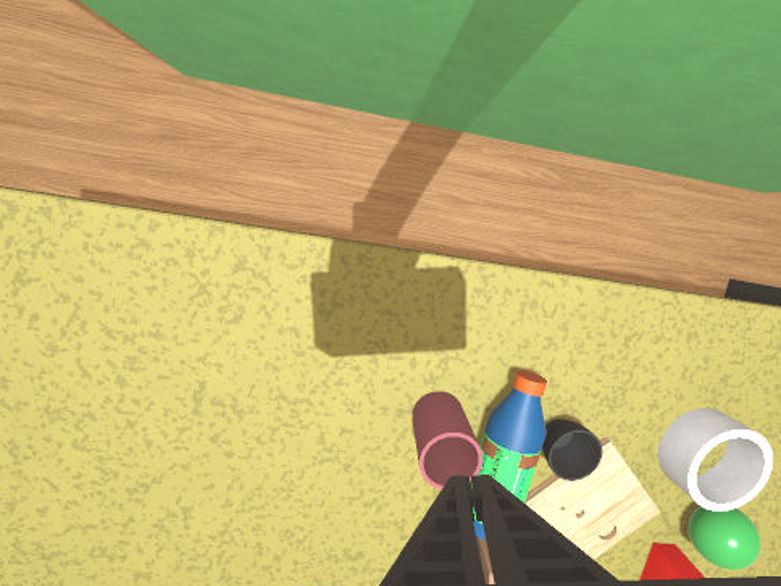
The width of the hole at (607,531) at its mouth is 2.2 cm.
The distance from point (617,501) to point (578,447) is 8.9 cm.
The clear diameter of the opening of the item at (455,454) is 4.6 cm.
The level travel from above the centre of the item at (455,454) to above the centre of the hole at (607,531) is 24.4 cm.
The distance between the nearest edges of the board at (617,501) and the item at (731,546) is 3.5 cm.
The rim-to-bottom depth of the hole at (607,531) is 0.6 cm.
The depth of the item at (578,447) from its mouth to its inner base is 4.2 cm.
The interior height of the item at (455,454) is 7.7 cm.
